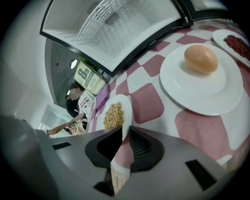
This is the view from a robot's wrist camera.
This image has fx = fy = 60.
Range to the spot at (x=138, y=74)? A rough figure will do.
The camera is 18 cm from the spot at (x=138, y=74).
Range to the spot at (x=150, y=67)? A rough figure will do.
The camera is 15 cm from the spot at (x=150, y=67).
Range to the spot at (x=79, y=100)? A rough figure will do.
The camera is 93 cm from the spot at (x=79, y=100).
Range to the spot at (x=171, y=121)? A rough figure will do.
The camera is 7 cm from the spot at (x=171, y=121).
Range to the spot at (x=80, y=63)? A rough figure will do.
The camera is 32 cm from the spot at (x=80, y=63).
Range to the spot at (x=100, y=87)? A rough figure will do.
The camera is 41 cm from the spot at (x=100, y=87).
